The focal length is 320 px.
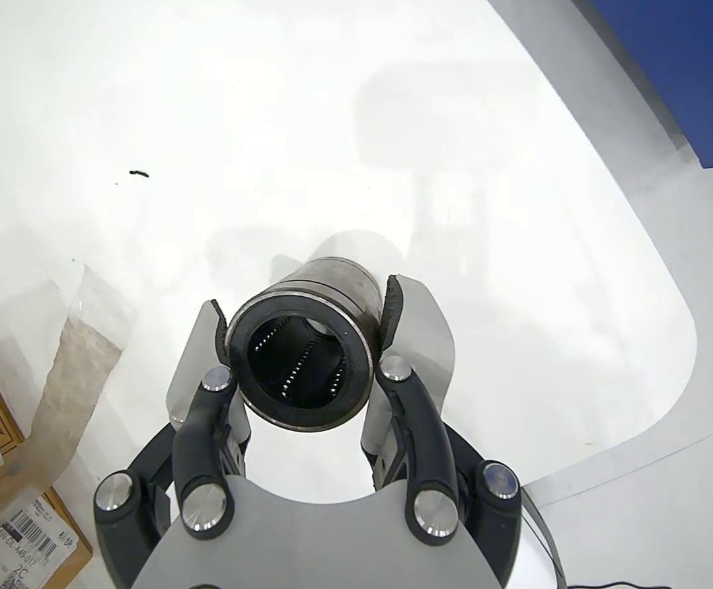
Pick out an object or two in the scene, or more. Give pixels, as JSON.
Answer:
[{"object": "clear plastic scrap", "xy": [86, 352]}, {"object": "hollow metal bearing cylinder", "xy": [306, 365]}]

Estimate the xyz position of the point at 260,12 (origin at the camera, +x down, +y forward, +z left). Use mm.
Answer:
(-130, 139, 45)

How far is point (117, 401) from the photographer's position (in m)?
0.210

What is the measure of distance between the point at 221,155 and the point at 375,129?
0.080m

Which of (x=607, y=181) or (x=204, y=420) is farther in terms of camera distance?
(x=607, y=181)

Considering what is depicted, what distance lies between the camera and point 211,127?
6.11 inches

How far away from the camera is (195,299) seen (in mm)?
181

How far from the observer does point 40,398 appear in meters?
0.225

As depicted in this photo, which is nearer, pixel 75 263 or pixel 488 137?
pixel 488 137

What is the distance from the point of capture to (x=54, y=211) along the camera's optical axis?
18.3 cm

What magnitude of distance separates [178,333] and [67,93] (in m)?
0.154

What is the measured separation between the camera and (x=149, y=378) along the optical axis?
20.0cm

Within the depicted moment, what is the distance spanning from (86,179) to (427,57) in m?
0.198

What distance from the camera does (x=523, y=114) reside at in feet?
0.442

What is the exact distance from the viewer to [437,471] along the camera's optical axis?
67 millimetres

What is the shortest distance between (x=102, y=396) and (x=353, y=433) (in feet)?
0.600

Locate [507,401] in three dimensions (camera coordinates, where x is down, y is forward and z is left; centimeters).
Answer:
(5.6, 16.6, -7.6)

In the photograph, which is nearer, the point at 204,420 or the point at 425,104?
the point at 204,420
